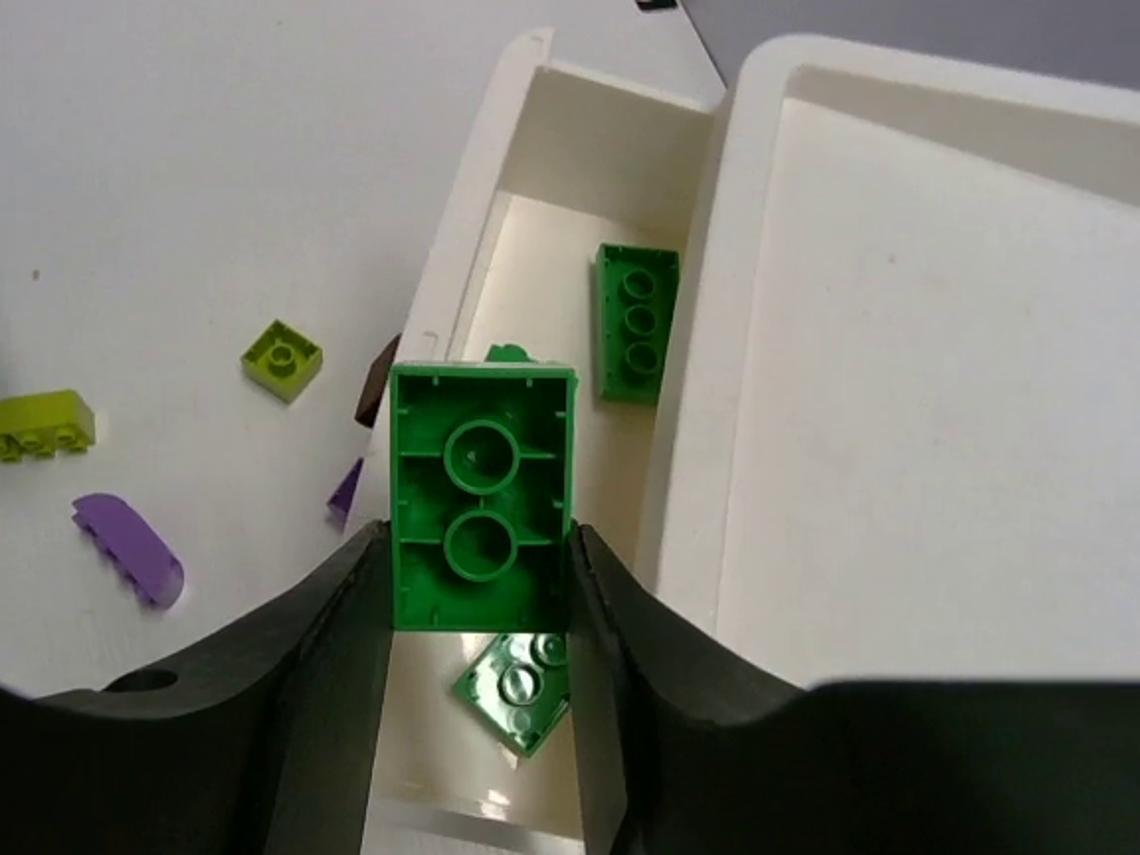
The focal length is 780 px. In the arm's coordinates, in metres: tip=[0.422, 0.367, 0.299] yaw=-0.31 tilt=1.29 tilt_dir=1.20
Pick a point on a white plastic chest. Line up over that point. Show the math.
White plastic chest: at (911, 325)
Spot straight below the gripper: (482, 541)
Error right in the picture ≈ 0.133 m
Error up in the picture ≈ 0.084 m
Picture right, in the arm's axes = (cos(yaw), sin(yaw)) = (cos(-0.31), sin(-0.31)) = (0.952, -0.305)
Picture up, in the arm's axes = (-sin(yaw), cos(yaw)) = (0.305, 0.952)
Move = error right * picture right + error up * picture up = 0.133 * (0.952, -0.305) + 0.084 * (0.305, 0.952) = (0.152, 0.039) m
Goal = tip + move = (0.422, 0.367) + (0.152, 0.039) = (0.574, 0.406) m
Length of the move = sqrt(0.152^2 + 0.039^2) = 0.157 m
Already lined up (within 0.02 m)? 0.157 >= 0.02, so no
